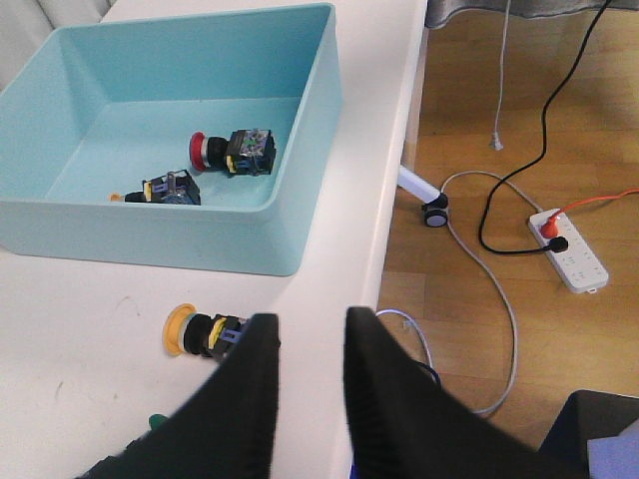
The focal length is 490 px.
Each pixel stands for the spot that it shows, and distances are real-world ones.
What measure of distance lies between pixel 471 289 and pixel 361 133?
0.81 metres

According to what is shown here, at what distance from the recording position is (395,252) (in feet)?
4.25

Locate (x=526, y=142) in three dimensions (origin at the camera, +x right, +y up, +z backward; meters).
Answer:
(0.603, 0.220, -1.438)

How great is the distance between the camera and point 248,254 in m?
0.37

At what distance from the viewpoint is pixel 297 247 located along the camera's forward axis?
0.38 metres

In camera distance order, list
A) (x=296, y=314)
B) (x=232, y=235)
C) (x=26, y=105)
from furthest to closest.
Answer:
(x=26, y=105) > (x=296, y=314) > (x=232, y=235)

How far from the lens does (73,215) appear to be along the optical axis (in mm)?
370

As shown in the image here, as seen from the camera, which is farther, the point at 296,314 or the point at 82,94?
the point at 82,94

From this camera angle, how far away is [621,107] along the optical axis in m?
1.45

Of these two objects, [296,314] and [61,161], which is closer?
[296,314]

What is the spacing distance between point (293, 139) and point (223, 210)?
6.9cm

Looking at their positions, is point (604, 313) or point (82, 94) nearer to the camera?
point (82, 94)

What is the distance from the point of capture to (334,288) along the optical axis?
382mm

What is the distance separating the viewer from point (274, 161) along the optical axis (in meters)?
0.47

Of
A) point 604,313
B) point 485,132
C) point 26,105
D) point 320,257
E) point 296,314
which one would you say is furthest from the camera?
point 485,132

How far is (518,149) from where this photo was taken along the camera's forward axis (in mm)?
1429

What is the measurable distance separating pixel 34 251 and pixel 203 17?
0.906 feet

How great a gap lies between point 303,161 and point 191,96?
260 millimetres

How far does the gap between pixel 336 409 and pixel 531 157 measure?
1.26m

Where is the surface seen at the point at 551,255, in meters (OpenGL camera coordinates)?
(0.543, -0.090, -1.158)

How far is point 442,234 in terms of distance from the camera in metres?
1.30

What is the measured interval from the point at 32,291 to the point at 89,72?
0.26m

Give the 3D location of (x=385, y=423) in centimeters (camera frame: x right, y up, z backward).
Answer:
(1.0, -3.0, -7.2)
